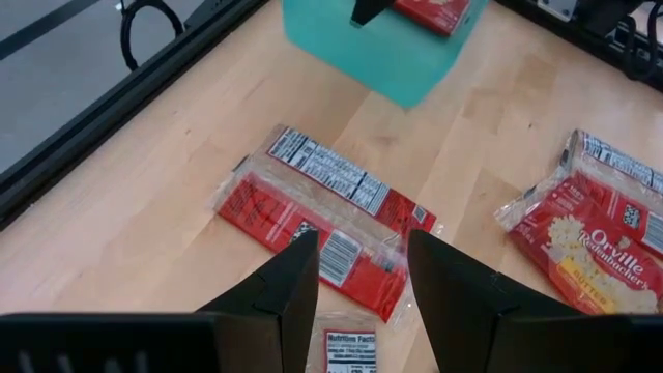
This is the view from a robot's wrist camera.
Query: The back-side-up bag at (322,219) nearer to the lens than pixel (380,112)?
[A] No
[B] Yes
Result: [B] Yes
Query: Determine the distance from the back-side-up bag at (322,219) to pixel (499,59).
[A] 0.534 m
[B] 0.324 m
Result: [B] 0.324 m
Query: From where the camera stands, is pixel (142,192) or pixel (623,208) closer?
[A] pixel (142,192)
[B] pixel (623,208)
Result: [A] pixel (142,192)
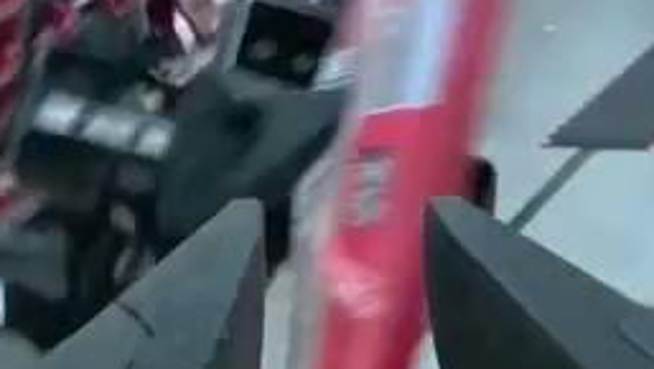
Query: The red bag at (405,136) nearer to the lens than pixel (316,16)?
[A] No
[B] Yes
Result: [B] Yes
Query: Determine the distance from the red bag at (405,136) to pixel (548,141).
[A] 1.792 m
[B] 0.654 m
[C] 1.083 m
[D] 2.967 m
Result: [D] 2.967 m
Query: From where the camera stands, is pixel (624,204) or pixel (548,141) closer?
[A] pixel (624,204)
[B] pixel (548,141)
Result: [A] pixel (624,204)
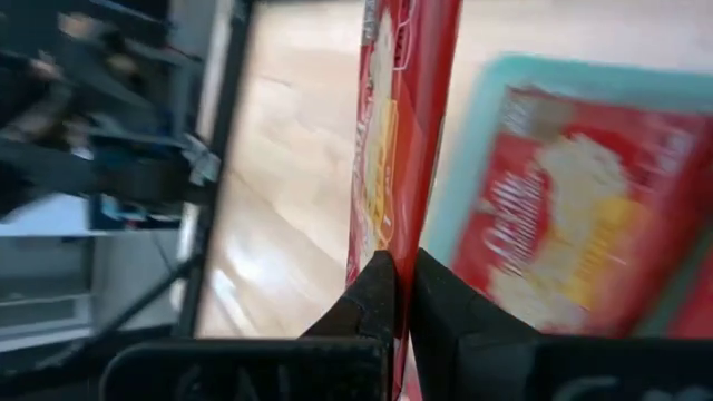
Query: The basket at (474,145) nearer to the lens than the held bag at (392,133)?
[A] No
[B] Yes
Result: [A] No
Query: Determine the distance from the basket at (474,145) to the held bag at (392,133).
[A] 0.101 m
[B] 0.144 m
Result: [B] 0.144 m
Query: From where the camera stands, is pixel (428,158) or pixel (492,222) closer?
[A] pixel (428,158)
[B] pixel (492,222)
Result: [A] pixel (428,158)
